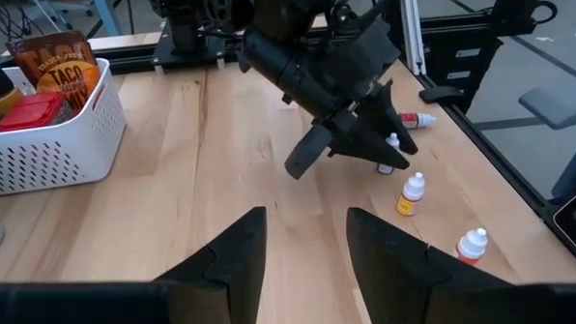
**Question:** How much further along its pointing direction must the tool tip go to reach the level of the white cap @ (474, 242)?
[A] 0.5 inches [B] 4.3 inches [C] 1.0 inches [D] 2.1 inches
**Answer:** [B]

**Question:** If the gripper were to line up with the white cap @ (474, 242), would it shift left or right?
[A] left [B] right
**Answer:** [B]

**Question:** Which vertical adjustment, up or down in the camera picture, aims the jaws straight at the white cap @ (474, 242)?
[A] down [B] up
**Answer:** [A]

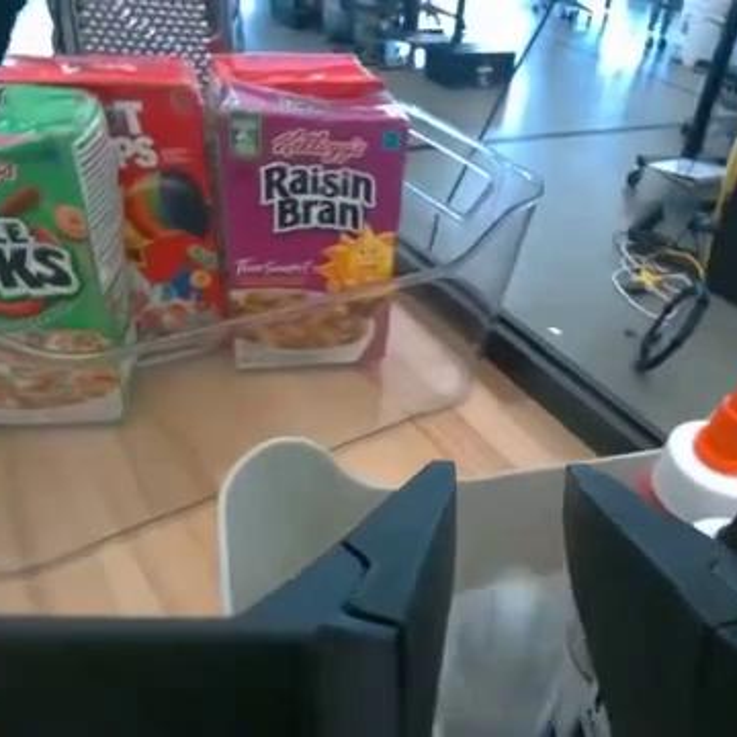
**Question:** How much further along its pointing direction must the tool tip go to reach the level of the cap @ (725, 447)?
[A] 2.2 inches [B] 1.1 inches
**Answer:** [A]

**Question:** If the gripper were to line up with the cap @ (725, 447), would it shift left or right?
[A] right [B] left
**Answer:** [A]

